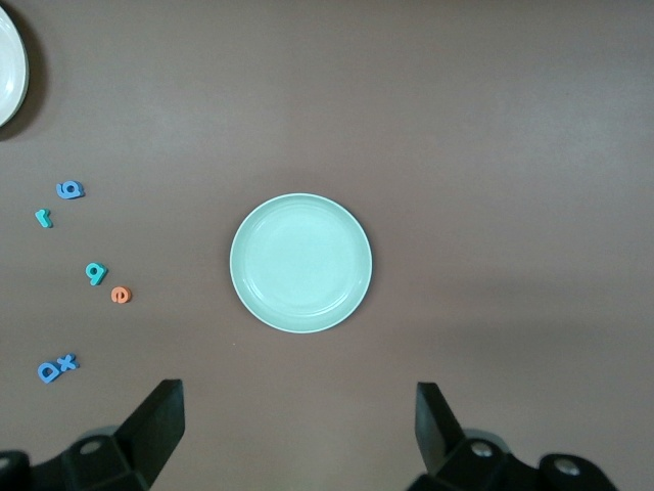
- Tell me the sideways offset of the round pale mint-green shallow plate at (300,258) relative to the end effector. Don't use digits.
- left: three centimetres
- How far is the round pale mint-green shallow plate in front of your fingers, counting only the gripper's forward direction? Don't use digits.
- forty-one centimetres
